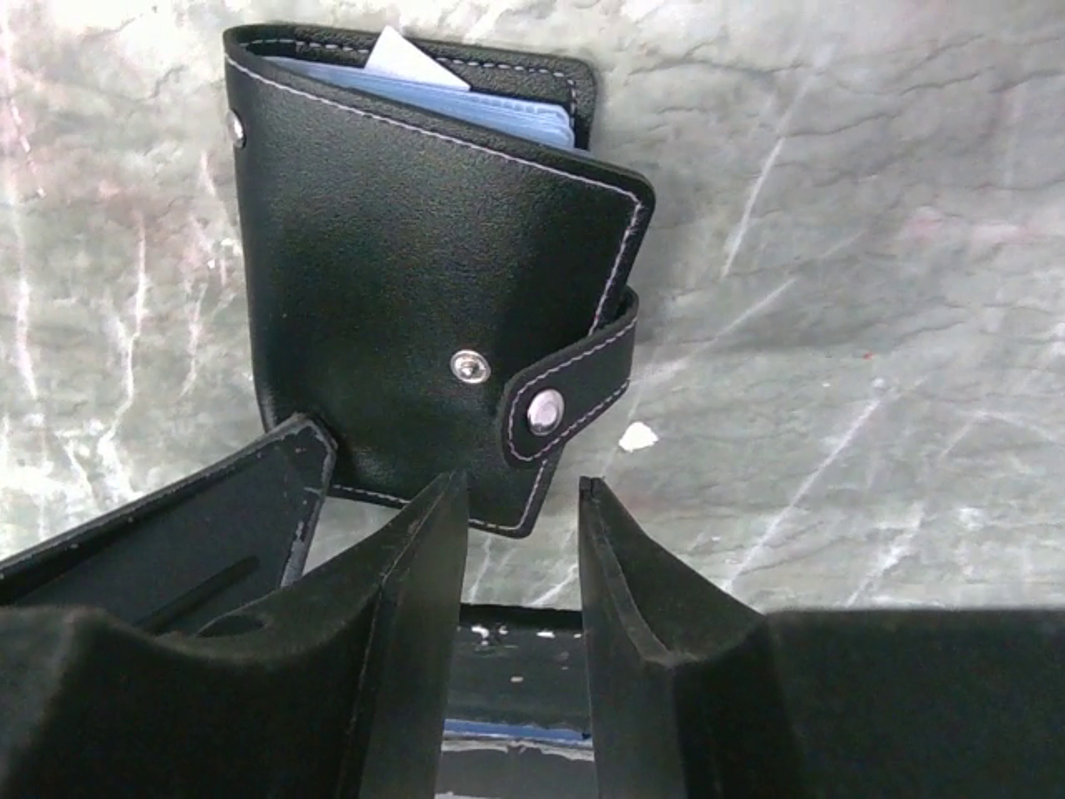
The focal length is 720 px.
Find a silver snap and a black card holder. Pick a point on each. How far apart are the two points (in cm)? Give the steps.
Silver snap: pixel (544, 408), depth ≈ 13.8 cm
Black card holder: pixel (441, 233), depth ≈ 14.0 cm
Offset in the image plane ≈ 3.9 cm
Depth offset = 14.0 − 13.8 = 0.2 cm
Distance = √(offset in the image plane² + depth offset²) = √(3.9² + 0.2²) = 3.9 cm
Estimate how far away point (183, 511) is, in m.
0.157
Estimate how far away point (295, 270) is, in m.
0.149
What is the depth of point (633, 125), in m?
0.142
